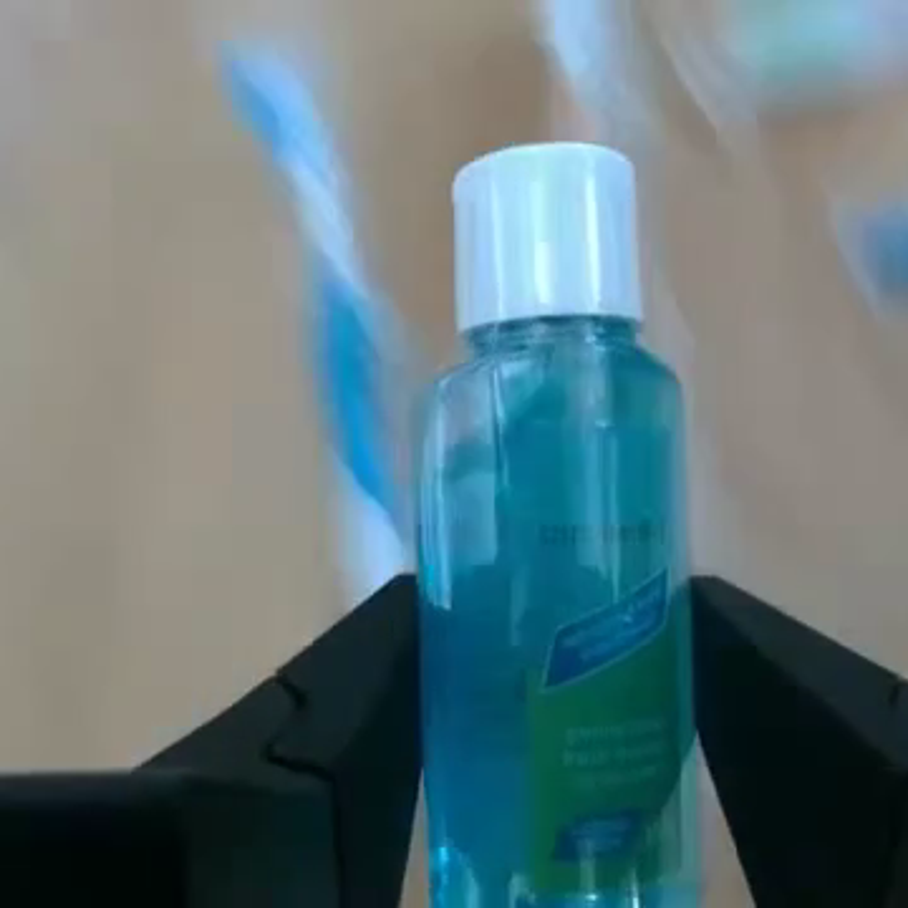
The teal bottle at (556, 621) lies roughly 2.6 cm from the fingertips.
